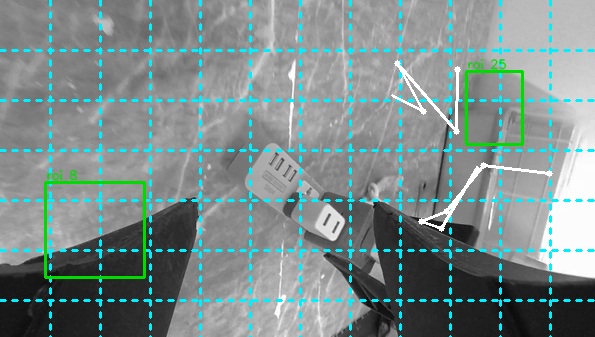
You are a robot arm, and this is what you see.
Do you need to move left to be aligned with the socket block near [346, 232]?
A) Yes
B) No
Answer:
B
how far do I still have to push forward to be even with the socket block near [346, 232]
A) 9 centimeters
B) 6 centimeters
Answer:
B
